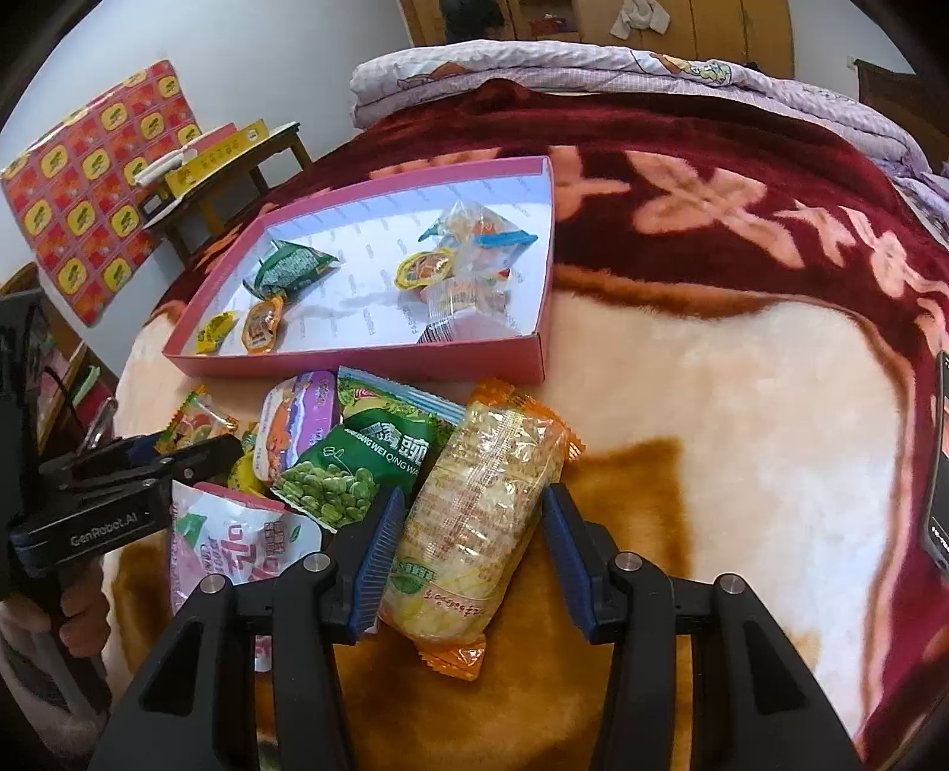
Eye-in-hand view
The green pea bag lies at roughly 123 millimeters from the camera.
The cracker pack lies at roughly 107 millimeters from the camera.
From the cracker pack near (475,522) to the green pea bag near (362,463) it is 45 millimeters.
